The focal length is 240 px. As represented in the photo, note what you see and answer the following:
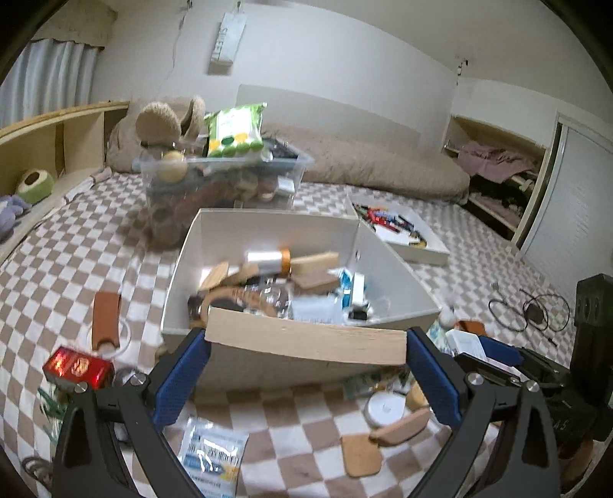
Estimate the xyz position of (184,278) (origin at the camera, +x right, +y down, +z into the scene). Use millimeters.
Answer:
(-151, 20, 270)

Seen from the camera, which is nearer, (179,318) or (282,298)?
(179,318)

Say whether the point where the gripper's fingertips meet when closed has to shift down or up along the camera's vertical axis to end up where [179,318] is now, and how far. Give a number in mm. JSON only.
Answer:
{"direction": "down", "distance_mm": 26}

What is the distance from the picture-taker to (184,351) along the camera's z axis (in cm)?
8.4

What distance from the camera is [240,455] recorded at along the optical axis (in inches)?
6.83

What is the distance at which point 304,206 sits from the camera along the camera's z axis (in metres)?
0.74

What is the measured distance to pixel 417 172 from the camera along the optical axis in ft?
3.44

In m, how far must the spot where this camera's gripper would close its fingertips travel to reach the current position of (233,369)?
0.13

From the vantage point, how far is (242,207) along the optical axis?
478mm

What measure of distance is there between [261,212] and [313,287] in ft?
0.52

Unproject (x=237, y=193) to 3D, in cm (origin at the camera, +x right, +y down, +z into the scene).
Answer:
(-13.6, -14.2, 45.3)

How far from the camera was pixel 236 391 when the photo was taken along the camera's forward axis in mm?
241

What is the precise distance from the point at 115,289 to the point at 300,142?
93.4 centimetres

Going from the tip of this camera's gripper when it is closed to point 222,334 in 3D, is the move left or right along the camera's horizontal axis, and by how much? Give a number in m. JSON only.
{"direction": "left", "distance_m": 0.038}

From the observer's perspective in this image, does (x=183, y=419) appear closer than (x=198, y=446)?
No

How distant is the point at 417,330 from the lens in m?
0.10

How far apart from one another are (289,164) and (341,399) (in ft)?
1.36

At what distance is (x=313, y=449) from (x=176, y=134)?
517mm

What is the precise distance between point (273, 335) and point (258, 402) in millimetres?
188

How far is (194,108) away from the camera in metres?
0.34

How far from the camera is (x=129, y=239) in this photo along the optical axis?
422mm

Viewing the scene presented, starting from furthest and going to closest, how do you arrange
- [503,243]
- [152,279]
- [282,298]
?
[503,243], [152,279], [282,298]

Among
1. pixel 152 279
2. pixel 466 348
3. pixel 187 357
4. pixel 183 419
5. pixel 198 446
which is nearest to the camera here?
pixel 187 357

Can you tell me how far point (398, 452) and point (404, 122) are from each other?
160.4 centimetres

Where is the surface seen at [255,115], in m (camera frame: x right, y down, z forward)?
(-0.097, -0.294, 0.398)

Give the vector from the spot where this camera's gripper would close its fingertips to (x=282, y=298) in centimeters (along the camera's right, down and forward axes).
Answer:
(-3.0, 1.6, 19.4)

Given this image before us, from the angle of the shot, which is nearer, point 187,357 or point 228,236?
point 187,357
